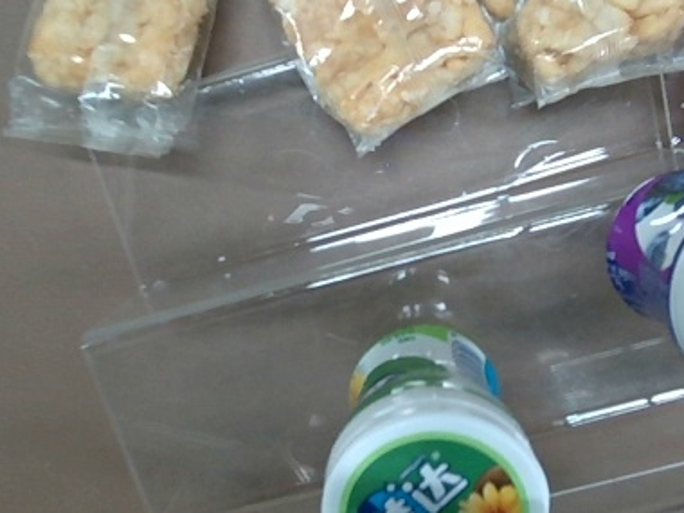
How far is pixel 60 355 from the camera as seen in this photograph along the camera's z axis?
347 millimetres

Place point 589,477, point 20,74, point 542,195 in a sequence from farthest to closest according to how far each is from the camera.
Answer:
point 589,477 → point 542,195 → point 20,74

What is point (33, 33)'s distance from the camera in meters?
0.29

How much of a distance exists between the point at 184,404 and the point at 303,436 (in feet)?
0.20

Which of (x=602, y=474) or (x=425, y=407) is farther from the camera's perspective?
(x=602, y=474)

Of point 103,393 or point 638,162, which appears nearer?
point 638,162

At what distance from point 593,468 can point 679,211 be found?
0.648ft

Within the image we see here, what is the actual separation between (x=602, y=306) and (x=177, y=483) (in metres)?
0.23

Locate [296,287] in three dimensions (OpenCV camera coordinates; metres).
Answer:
(-0.021, 0.015, 0.329)

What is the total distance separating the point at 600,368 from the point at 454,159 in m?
0.12

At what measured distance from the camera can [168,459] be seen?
35.0 centimetres

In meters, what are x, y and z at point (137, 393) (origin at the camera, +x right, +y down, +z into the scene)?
(-0.100, 0.068, 0.346)

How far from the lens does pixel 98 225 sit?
0.34m

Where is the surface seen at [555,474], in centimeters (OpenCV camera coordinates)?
(10.7, 10.9, 33.3)

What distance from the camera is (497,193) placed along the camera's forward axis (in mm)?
313

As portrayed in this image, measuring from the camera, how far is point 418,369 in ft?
0.64

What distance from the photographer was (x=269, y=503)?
0.35 m

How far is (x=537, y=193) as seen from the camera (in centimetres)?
31.1

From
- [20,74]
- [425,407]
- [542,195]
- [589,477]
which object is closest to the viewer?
[425,407]

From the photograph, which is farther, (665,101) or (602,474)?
(602,474)

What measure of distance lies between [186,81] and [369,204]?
94 millimetres

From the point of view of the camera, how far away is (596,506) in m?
0.33

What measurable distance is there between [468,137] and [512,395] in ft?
0.41
